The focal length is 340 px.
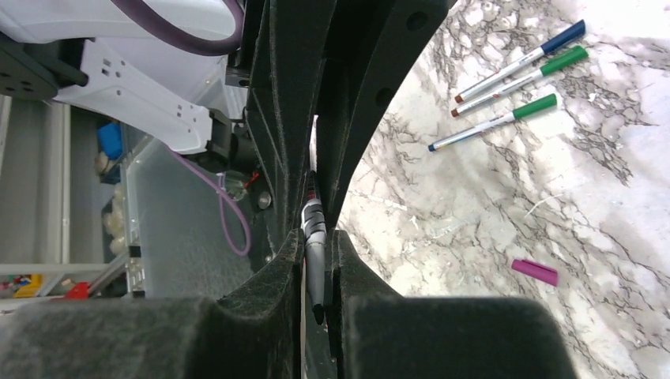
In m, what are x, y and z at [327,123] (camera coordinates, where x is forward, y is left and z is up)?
(0.164, 0.005, 0.033)

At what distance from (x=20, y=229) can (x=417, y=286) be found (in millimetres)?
2101

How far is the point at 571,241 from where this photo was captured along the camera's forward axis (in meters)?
0.327

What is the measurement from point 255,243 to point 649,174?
52.3 cm

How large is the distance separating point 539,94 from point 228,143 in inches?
16.45

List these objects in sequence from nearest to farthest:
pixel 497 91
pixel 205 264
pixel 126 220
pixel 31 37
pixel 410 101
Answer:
pixel 31 37, pixel 497 91, pixel 410 101, pixel 205 264, pixel 126 220

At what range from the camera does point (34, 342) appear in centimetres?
3.1

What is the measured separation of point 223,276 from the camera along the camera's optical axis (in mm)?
636

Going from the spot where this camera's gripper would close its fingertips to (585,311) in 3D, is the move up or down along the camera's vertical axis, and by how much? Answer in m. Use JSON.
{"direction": "down", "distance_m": 0.092}

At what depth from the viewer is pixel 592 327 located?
306mm

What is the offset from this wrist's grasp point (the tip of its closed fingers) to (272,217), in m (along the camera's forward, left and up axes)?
(0.432, 0.104, -0.025)

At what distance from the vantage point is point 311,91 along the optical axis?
13.2cm

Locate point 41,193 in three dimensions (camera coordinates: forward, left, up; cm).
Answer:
(180.5, 157.8, -0.7)

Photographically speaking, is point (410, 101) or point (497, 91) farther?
point (410, 101)

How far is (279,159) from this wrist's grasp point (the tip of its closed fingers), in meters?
0.040

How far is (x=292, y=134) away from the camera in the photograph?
139 millimetres

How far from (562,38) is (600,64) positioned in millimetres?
45

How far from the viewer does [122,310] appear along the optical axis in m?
0.033

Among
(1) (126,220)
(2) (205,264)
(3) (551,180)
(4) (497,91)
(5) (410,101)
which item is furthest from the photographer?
(1) (126,220)

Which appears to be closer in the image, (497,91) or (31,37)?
(31,37)

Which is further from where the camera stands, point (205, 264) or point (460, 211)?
point (205, 264)

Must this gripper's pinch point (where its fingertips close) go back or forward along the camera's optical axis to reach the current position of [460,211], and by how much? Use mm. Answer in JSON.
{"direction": "forward", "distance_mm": 246}

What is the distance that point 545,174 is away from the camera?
0.349 meters

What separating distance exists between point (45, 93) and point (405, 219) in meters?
0.393

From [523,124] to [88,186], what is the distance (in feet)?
8.080

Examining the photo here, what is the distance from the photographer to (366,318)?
0.107ft

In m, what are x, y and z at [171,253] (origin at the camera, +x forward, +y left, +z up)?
(0.765, 0.374, -0.139)
